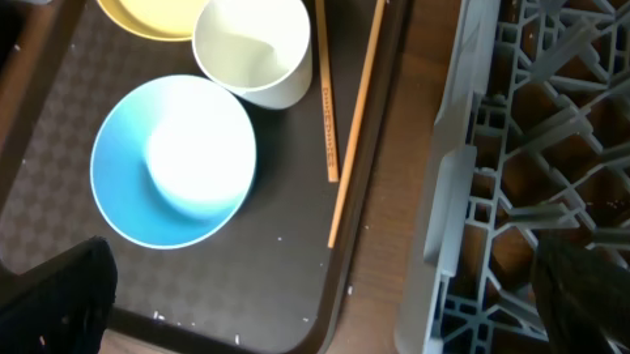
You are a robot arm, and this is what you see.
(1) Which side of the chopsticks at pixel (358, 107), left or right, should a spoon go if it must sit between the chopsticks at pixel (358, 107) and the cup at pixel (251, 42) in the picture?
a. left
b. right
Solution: a. left
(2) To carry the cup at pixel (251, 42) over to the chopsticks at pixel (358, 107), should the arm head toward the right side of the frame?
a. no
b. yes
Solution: b. yes
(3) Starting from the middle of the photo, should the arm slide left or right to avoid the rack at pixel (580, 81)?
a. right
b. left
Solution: b. left
